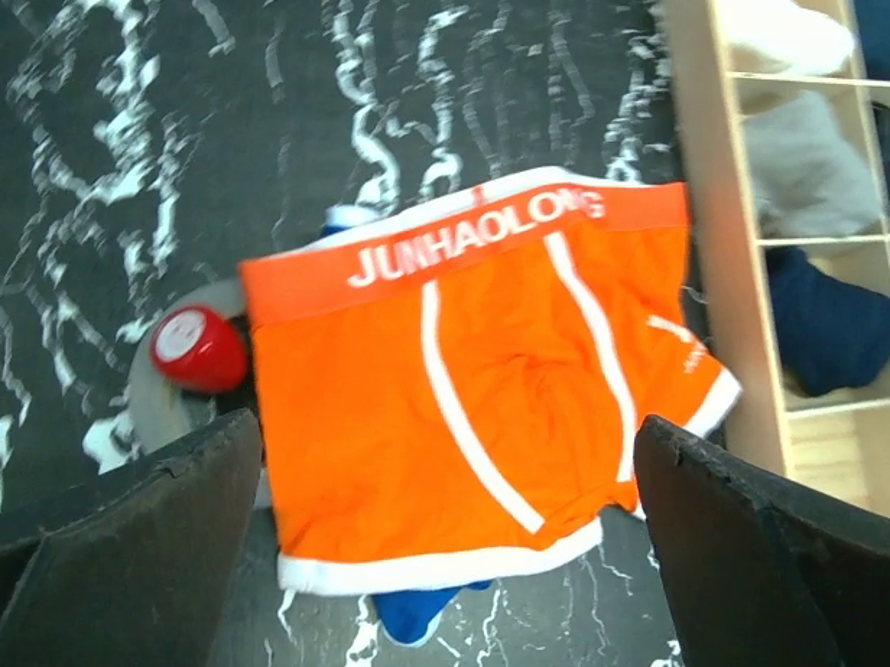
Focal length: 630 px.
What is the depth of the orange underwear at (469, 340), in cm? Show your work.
Actual size ≈ 21.5 cm
Edges: (432, 201), (533, 572)
Apparent size = sqrt((533 - 432)^2 + (572 - 201)^2) = 385 px
Depth = focal length * actual size / apparent size = 630 * 21.5 / 385 = 35.2 cm
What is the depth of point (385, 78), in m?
0.383
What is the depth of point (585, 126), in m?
0.419
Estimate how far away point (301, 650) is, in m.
0.331
